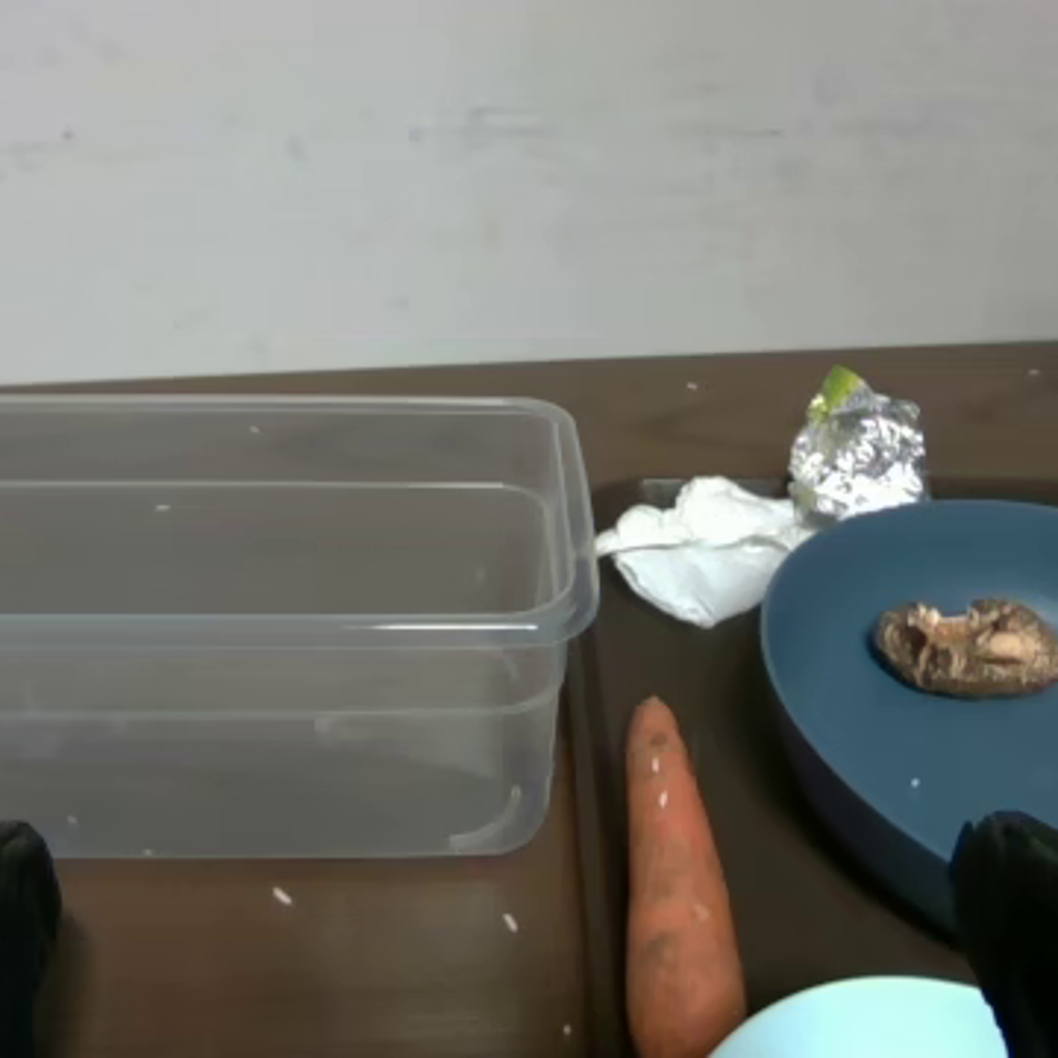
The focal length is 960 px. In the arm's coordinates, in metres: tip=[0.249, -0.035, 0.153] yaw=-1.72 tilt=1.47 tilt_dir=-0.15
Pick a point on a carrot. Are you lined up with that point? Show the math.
Carrot: pixel (683, 938)
Where the gripper would land, going straight down: below the picture
Gap right in the picture: about 0.047 m
Gap up in the picture: about 0.083 m
Picture right, in the arm's axes = (cos(yaw), sin(yaw)) = (cos(-1.72), sin(-1.72)) = (-0.149, -0.989)
Picture up, in the arm's axes = (-sin(yaw), cos(yaw)) = (0.989, -0.149)
Move = gap right * picture right + gap up * picture up = 0.047 * (-0.149, -0.989) + 0.083 * (0.989, -0.149) = (0.075, -0.059) m
Target = tip + move = (0.249, -0.035) + (0.075, -0.059) = (0.324, -0.094) m
Distance to move = sqrt(0.075^2 + (-0.059)^2) = 0.095 m
Lined up (within 0.02 m)? 0.095 >= 0.02, so no
